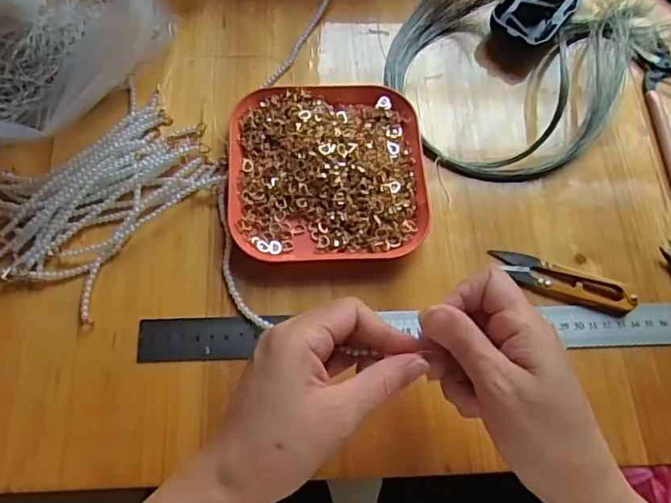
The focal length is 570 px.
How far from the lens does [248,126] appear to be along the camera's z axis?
1.410 ft

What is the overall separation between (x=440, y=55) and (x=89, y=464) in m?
0.451

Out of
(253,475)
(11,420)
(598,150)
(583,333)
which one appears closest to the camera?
(253,475)

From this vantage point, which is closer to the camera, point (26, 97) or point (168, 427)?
point (168, 427)

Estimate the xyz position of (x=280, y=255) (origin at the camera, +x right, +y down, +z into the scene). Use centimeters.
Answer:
(-3.9, 0.3, 40.5)

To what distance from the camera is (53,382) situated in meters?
0.371

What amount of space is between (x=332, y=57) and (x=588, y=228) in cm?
24.3

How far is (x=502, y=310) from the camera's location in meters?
0.308

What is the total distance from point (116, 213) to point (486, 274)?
0.261 m

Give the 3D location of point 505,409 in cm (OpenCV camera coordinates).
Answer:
(8.2, 7.6, 28.5)

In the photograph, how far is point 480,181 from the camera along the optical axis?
0.438 meters

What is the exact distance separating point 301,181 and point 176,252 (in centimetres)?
10.3

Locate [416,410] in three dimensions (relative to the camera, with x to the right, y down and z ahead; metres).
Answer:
(0.052, 0.102, 0.378)

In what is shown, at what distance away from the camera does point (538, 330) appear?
0.298 meters

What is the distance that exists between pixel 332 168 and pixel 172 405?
0.195 metres

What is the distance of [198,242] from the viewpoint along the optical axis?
0.409 metres

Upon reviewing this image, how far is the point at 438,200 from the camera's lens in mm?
432

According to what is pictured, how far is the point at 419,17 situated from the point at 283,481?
0.386 meters

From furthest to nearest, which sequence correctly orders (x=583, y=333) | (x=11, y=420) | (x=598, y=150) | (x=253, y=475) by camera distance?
(x=598, y=150)
(x=583, y=333)
(x=11, y=420)
(x=253, y=475)

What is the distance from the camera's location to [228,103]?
450 mm

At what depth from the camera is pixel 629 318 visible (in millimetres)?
412

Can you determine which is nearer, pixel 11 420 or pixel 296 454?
pixel 296 454

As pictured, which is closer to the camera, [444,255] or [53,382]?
[53,382]
